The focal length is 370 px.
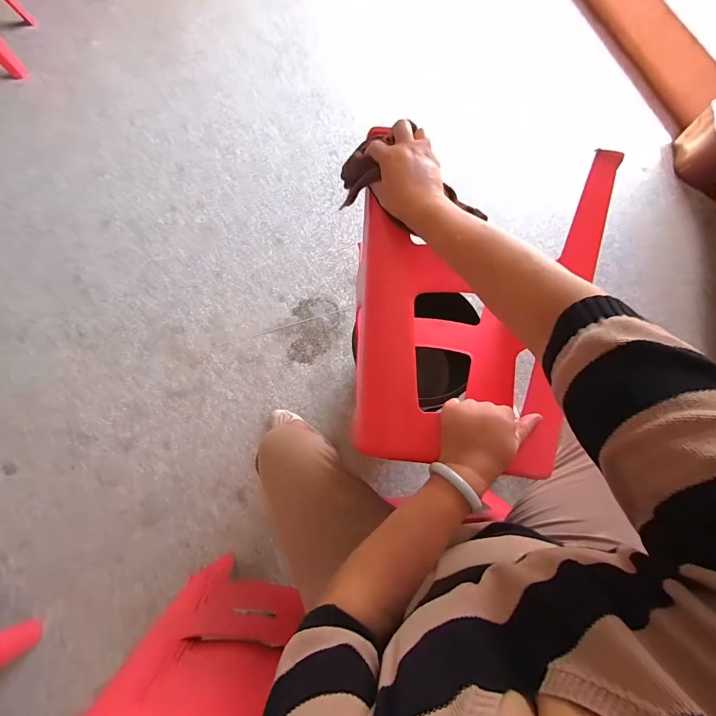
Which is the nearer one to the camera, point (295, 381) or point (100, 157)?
point (295, 381)

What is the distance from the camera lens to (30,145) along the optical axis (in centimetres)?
142.1

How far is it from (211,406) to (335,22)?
173.3cm

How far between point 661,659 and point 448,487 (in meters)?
0.240

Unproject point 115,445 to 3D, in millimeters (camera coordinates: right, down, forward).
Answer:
(-728, 263, 1102)

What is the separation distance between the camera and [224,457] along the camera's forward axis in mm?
1087

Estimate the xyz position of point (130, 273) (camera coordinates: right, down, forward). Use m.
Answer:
(-0.777, -0.290, 1.252)

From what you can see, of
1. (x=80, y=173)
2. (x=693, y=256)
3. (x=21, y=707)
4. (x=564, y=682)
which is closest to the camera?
(x=564, y=682)

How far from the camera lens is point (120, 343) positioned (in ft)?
3.871

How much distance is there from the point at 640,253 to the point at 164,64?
1998mm

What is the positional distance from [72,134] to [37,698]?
6.023 ft

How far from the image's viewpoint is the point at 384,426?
50.5 centimetres

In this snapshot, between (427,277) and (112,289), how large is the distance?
118.0 centimetres

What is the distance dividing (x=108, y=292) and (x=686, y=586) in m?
1.485

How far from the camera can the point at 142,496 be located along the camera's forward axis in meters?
1.056

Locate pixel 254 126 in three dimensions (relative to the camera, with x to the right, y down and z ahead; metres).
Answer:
(-0.409, -0.917, 1.450)

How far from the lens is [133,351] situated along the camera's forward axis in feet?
3.853

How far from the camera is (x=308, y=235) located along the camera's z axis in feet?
4.326

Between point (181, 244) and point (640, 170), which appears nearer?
point (181, 244)

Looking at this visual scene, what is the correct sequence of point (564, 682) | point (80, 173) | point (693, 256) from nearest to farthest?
1. point (564, 682)
2. point (693, 256)
3. point (80, 173)

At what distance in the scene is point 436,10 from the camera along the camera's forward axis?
163.5cm

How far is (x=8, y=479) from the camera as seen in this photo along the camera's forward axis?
1069 millimetres
